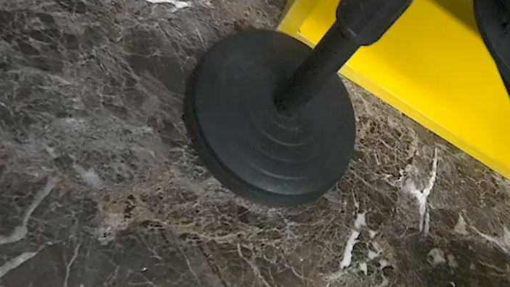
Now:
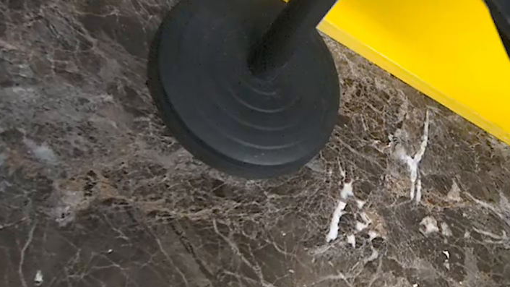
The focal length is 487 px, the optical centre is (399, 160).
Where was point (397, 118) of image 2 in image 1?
[408, 155]
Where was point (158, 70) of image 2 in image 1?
[194, 105]
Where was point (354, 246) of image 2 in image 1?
[366, 274]
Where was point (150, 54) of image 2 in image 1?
[186, 91]
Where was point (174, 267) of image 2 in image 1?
[201, 286]
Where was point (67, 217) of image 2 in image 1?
[108, 236]
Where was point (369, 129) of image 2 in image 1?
[382, 163]
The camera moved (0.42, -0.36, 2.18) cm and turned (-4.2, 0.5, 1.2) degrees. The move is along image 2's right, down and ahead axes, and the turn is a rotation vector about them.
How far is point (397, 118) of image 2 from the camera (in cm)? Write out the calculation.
Same point in image 1: (408, 155)
Lens distortion: small
Without the rotation = (408, 155) rotated by (4.2, -0.5, -1.2) degrees = (403, 119)
Shift in x = 403 - 397 = 6 px, too small to triangulate
Depth by eye ~ 34.7 cm
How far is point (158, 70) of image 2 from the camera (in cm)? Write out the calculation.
Same point in image 1: (194, 105)
Lens distortion: small, but non-square pixels can throw off triangulation
Depth by eye ~ 24.4 cm
